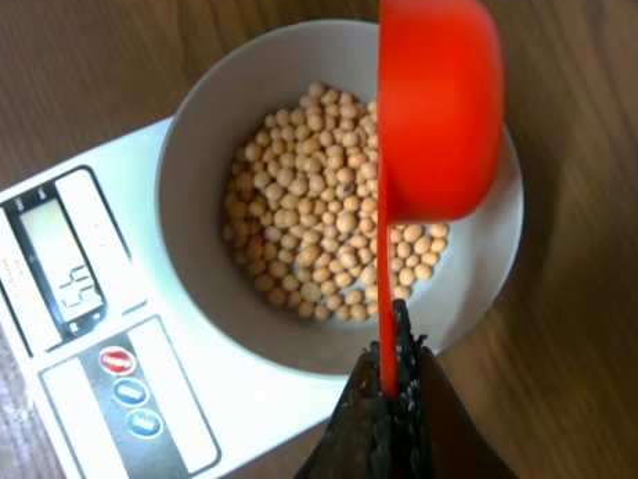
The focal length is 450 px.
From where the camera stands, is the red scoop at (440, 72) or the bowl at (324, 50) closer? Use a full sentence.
Of the red scoop at (440, 72) and the bowl at (324, 50), the camera is closer to the red scoop.
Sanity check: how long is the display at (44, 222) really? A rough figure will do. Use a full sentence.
Along its longest axis, the display at (44, 222) measures 5 centimetres.
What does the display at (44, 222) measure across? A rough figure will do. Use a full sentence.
The display at (44, 222) has a width of 2 centimetres.
